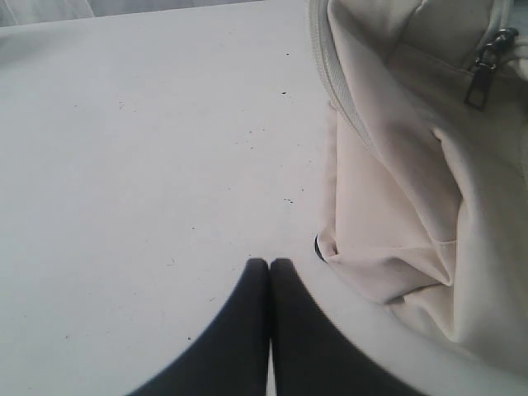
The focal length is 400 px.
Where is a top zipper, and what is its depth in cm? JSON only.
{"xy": [488, 59], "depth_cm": 17.1}
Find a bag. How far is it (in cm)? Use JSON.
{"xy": [424, 231], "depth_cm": 19.6}
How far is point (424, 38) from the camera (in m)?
0.177
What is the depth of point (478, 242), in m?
0.162
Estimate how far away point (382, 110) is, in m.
0.170
